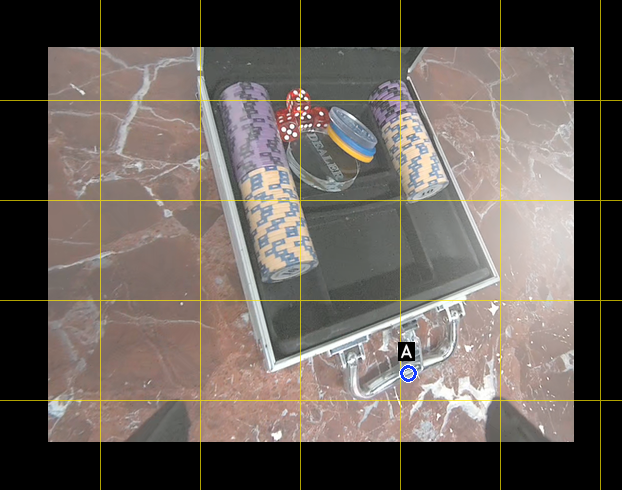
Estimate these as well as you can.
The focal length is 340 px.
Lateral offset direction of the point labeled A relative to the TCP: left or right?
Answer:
right
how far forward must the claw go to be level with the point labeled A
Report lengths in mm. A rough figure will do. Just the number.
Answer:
117
